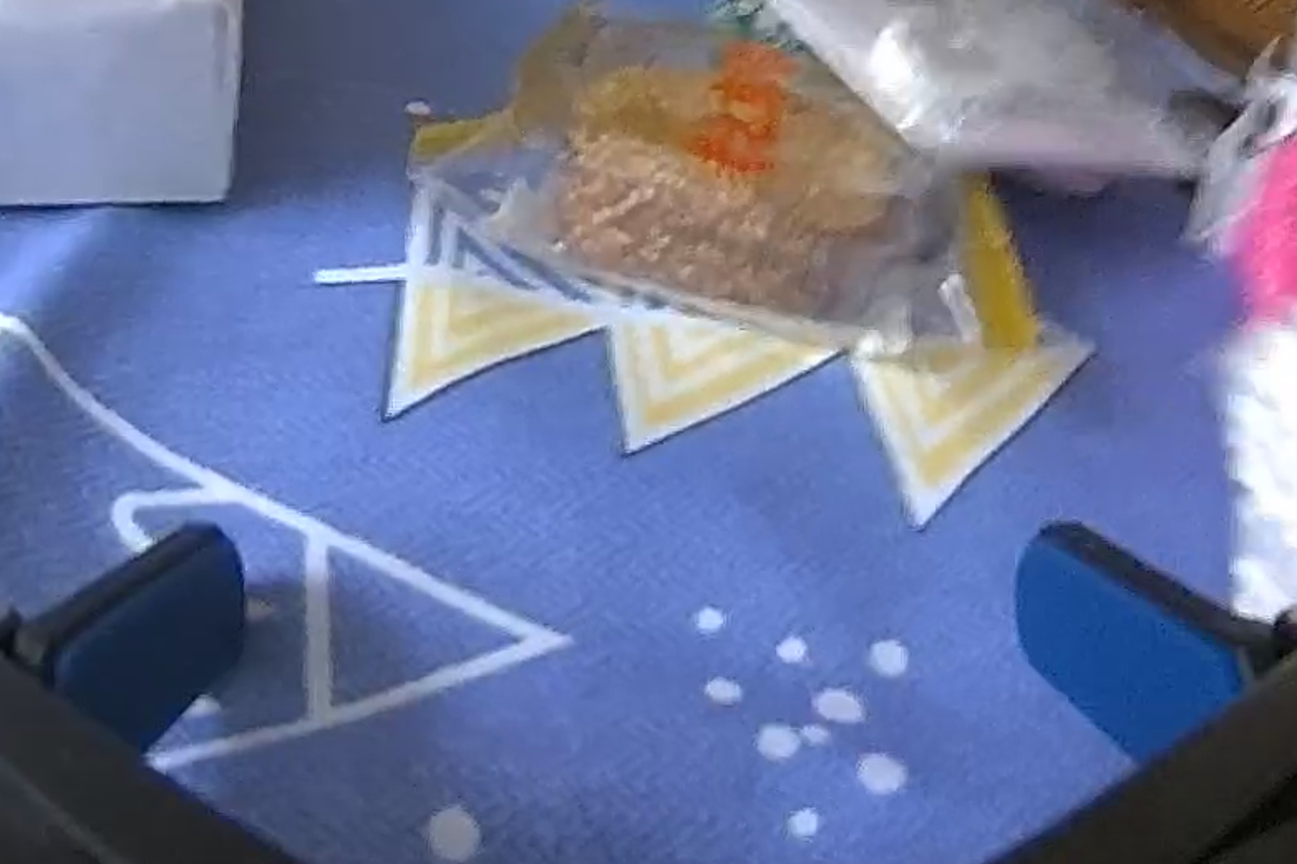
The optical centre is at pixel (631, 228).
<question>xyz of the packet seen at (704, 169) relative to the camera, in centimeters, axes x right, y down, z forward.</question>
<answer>(1.0, -1.3, 21.1)</answer>
